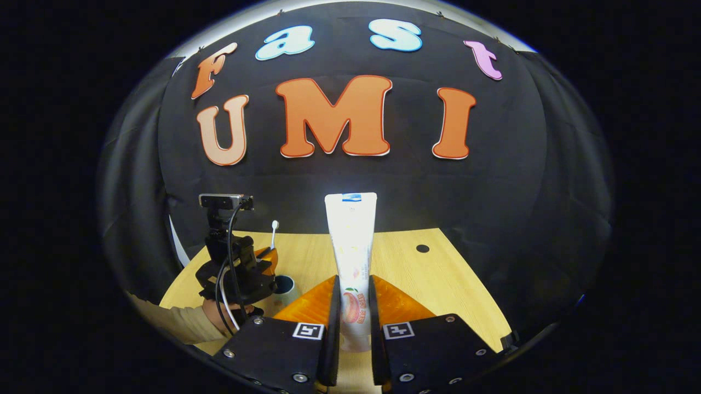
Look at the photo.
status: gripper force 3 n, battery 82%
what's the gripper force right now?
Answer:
the gripper force is 3 n.
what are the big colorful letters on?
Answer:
the black backdrop
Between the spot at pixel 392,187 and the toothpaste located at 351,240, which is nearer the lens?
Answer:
toothpaste located at 351,240
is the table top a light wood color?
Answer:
yes, it is
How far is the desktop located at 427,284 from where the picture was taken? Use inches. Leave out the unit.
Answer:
17.2
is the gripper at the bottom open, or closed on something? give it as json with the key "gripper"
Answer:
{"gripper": "closed on something"}
